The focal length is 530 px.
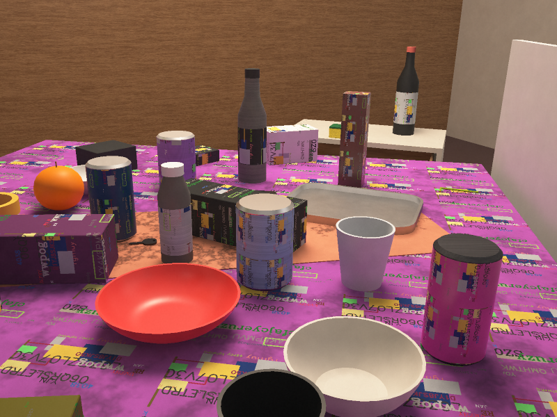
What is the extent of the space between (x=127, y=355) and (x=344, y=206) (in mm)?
531

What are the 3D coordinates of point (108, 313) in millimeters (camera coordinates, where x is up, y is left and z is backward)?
(-115, 187, -585)

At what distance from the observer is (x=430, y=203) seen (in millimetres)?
1014

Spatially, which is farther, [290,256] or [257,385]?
[290,256]

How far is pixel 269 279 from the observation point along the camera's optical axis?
670mm

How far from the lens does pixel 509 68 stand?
1.211 metres

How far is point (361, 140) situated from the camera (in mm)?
1064

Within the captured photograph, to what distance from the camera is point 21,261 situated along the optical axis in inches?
26.46

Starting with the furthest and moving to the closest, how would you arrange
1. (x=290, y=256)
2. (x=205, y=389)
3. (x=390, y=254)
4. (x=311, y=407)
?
(x=390, y=254) > (x=290, y=256) > (x=205, y=389) > (x=311, y=407)

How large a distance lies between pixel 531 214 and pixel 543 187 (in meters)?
0.072

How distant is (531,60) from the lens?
1.051 meters

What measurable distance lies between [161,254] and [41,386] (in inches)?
10.94

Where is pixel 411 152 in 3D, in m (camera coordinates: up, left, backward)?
(0.194, -0.460, -1.835)

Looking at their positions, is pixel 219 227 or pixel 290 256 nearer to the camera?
pixel 290 256

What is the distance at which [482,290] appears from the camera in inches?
19.96

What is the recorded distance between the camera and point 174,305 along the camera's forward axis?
0.635m

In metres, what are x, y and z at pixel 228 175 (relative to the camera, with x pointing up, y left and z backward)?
(0.073, 0.109, -1.167)

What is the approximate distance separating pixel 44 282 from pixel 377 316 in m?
0.423

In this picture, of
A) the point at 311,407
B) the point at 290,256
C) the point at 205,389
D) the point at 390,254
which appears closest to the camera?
the point at 311,407

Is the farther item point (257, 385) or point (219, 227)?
point (219, 227)

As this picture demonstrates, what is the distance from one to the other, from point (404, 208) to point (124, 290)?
54.3 cm

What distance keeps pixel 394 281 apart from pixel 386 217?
229 mm

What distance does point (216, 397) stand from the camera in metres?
0.489
